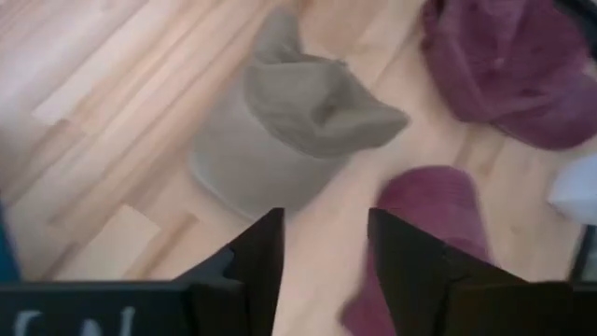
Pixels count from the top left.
From this vantage point, how far off is the beige hat at (290, 140)? Answer in a sentence.
Answer:
The distance from the camera to the beige hat at (290, 140) comes out to 27.7 centimeters.
Is the beige hat at (290, 140) on the gripper's right or left side? Answer in a sentence.
Answer:
The beige hat at (290, 140) lies to the gripper's left.
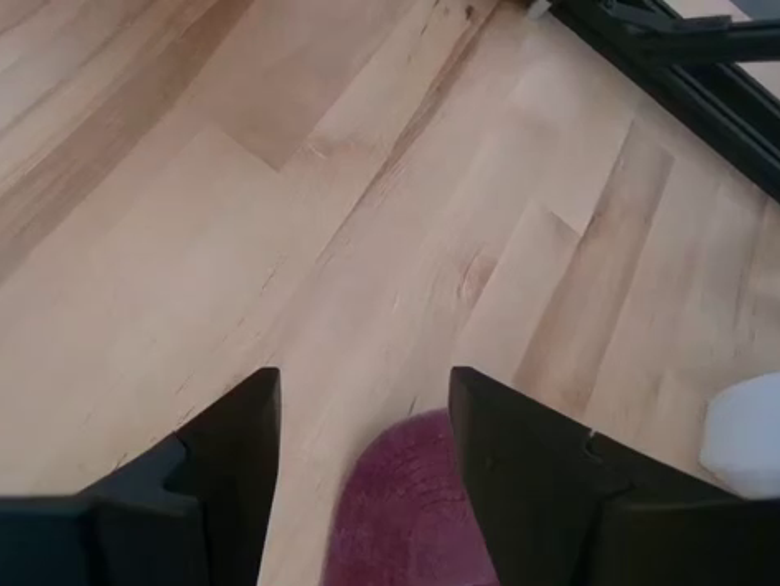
From this vantage point, how far off is the white pot at (769, 433)? Answer in a sentence.
Answer:
The distance from the camera to the white pot at (769, 433) comes out to 30.1 centimeters.
Is the white pot at (769, 433) on the gripper's right or left side? Answer in a sentence.
Answer:
The white pot at (769, 433) lies to the gripper's right.
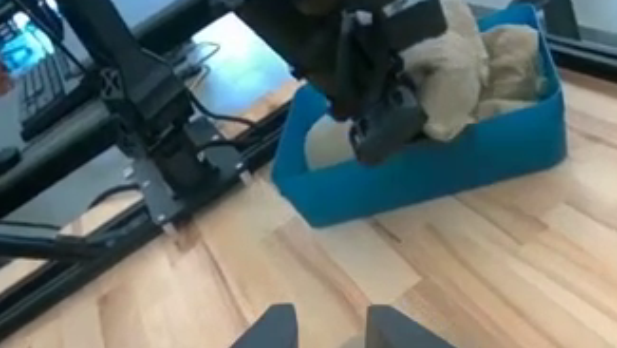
From this vantage point, how far off is the beige hat at (462, 69)? Answer in a sentence.
Answer:
The distance from the camera to the beige hat at (462, 69) comes out to 46.3 centimeters.
Is the beige hat at (462, 69) on the gripper's right or left side? Answer in a sentence.
Answer:
The beige hat at (462, 69) lies to the gripper's right.
